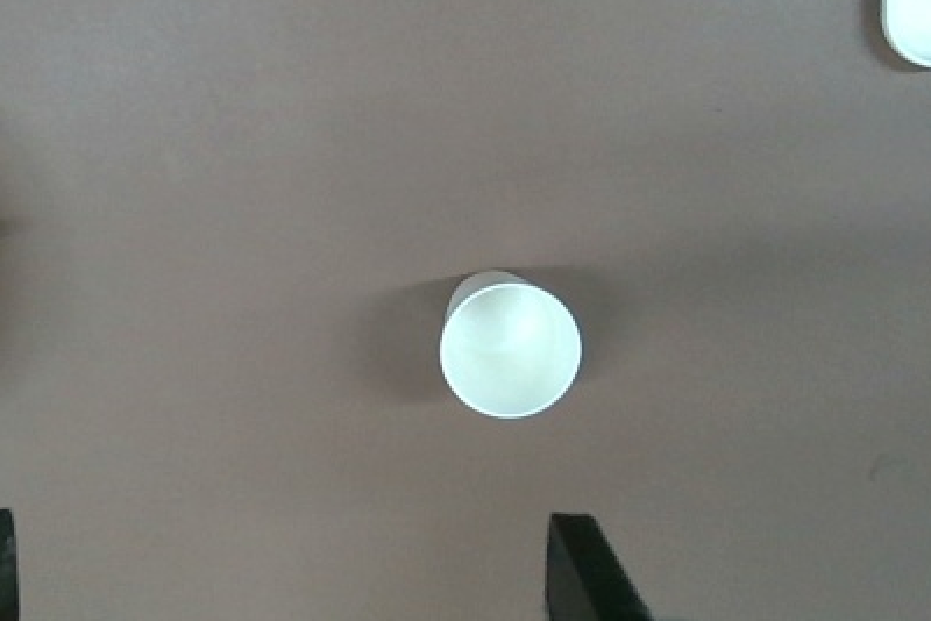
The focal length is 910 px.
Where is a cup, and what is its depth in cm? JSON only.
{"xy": [508, 340], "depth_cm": 49.3}
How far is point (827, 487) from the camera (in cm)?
58.4
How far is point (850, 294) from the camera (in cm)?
56.4
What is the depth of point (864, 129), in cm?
54.9
